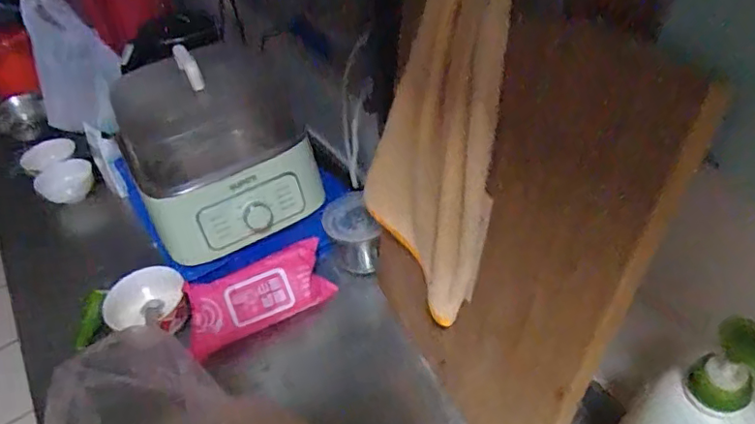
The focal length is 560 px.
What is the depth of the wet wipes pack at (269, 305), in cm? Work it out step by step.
Endpoints: (190, 344), (337, 286)
Physical size ≈ 21.4 cm
Size in the image = √((337 − 190)² + (344 − 286)²) = 158 px
Distance = focal length × physical size / size in the image = 560 × 21.4 / 158 = 75.8 cm
